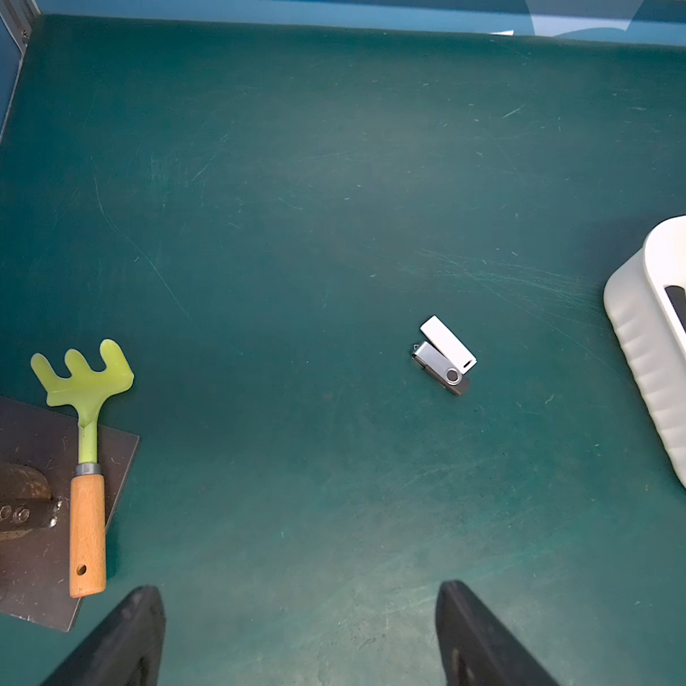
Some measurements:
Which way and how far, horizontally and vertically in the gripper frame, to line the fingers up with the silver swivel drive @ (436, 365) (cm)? Move the gripper 11.6 cm right and 7.0 cm down.
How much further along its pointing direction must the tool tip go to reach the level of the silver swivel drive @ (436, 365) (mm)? Still 235 mm.
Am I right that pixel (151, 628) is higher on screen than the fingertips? No.
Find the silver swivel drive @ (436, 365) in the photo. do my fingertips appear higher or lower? The fingertips are lower in the photo.
